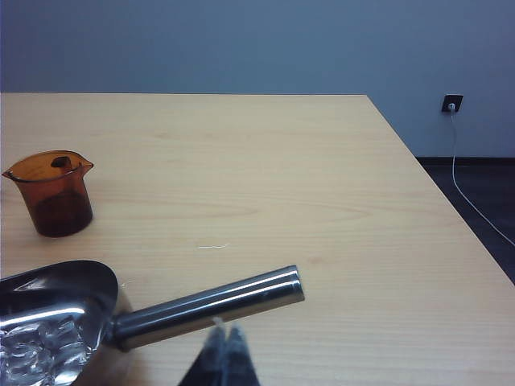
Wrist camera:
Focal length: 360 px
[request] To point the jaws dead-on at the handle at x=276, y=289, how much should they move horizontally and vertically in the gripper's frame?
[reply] right: 0.015 m, down: 0.054 m
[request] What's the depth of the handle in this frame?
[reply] 0.181 m
